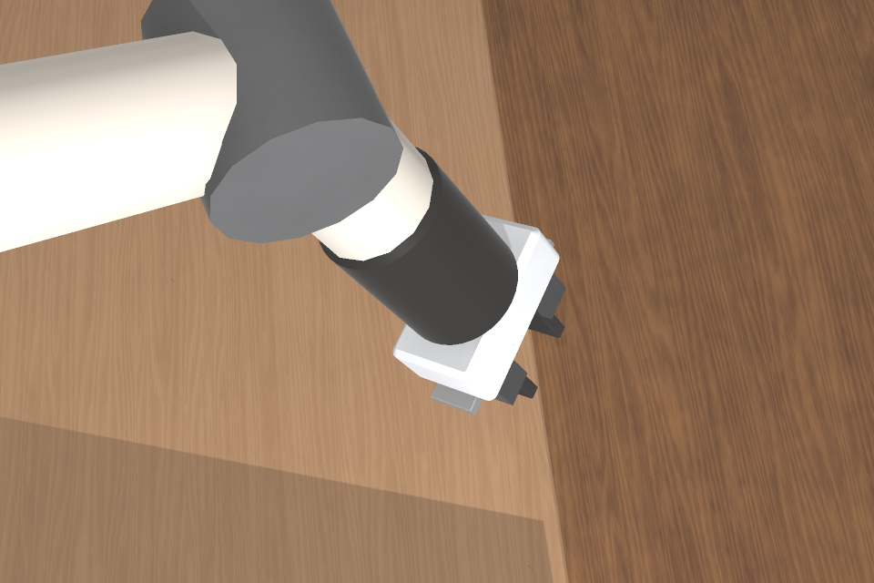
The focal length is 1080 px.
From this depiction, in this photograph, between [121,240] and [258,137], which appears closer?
[258,137]

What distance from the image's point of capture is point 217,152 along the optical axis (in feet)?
1.059

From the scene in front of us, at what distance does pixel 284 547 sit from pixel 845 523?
35.75 inches

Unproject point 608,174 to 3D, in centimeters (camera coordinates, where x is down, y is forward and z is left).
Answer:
(-17.6, 162.7, -25.8)

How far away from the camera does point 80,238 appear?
889 mm

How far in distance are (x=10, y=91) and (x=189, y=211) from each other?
0.617 metres

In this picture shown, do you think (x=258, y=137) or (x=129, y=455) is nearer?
(x=258, y=137)

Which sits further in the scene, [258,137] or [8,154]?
[258,137]

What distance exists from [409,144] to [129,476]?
50.5 cm

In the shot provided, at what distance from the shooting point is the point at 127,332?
855 mm

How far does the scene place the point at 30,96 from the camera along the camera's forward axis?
0.290m

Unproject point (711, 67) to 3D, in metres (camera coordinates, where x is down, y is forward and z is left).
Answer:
(-0.352, 1.703, -0.432)

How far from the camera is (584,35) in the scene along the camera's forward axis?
1.730m

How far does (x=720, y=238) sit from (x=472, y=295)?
1218 mm

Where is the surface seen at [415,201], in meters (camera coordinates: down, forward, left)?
(-0.033, 0.393, 0.008)

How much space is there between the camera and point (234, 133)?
0.321 meters

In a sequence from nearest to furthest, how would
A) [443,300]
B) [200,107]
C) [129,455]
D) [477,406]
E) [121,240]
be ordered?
[200,107]
[443,300]
[477,406]
[129,455]
[121,240]

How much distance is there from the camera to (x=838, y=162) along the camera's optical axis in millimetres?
1633

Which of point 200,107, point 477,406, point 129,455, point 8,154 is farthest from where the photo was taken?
point 129,455

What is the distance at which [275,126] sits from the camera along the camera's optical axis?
0.316 metres

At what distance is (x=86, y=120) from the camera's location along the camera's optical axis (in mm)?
295

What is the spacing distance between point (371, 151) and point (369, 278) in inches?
3.11

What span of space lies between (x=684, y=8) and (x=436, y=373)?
142.8 centimetres
